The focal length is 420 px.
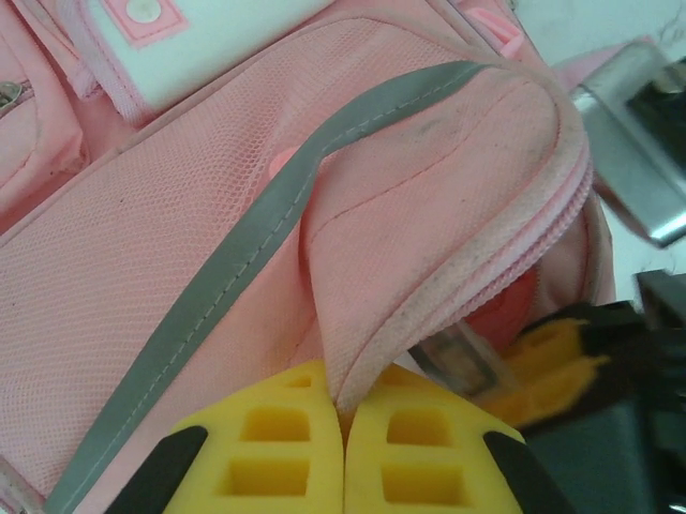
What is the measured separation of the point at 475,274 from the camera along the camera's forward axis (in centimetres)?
7.0

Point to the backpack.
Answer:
[194,246]

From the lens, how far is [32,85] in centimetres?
17.5

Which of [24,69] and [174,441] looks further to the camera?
[24,69]

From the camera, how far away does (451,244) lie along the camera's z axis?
0.074 m

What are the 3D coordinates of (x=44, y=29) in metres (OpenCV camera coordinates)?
(-0.126, -0.097, 0.178)

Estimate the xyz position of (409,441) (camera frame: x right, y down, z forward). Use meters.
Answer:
(0.012, 0.032, 0.073)

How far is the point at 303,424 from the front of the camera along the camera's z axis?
7.0cm

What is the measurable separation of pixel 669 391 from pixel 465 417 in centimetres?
4.0

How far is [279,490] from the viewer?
0.202ft

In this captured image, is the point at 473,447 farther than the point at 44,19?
No

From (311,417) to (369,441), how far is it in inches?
0.46

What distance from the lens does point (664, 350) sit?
8.2cm

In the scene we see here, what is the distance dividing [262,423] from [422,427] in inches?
1.09

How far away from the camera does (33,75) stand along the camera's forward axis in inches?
6.95

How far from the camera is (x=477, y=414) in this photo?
0.069 meters

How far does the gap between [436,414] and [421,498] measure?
0.014 metres
